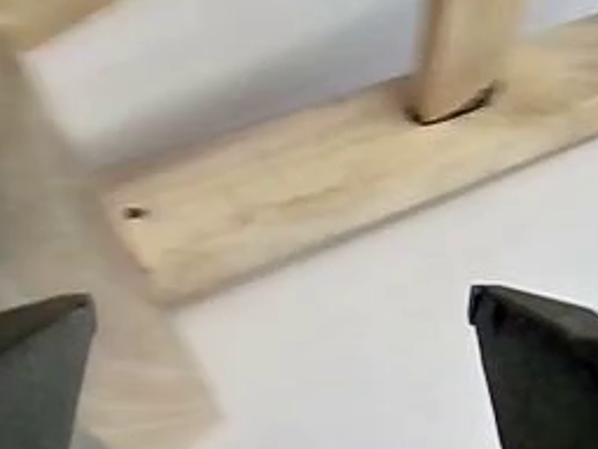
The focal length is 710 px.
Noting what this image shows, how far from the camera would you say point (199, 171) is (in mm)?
210

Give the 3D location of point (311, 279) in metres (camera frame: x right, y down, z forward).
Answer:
(0.004, 0.016, 0.203)

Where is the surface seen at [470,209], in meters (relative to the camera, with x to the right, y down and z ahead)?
(0.052, -0.004, 0.213)

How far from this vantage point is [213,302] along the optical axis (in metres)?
0.200

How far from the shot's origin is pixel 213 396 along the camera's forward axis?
0.582 feet

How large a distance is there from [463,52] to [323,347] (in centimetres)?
9.3

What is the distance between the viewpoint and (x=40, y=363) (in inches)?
3.31

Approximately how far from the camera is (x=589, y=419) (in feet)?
0.226

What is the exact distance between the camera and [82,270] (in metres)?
0.114

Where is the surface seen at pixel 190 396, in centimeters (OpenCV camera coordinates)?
(-2.6, 4.1, 16.7)

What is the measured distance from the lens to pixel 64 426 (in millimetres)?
91

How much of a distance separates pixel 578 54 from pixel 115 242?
177 millimetres

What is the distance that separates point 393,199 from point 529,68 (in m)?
0.069

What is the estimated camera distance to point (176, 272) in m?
0.193

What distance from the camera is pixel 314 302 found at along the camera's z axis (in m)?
0.199
